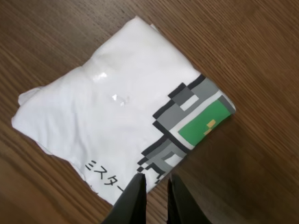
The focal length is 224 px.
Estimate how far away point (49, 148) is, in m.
0.238
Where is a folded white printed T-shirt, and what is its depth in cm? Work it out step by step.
Location: (118, 126)
Edge pixels: (66, 160), (181, 54)
Apparent size = √((181 − 66)² + (160 − 54)²) = 156 px
Real size ≈ 16.7 cm
Distance from the camera = focal length × real size / apparent size = 224 × 16.7 / 156 = 24.0 cm
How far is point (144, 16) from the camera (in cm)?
23.8
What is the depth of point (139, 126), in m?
0.225
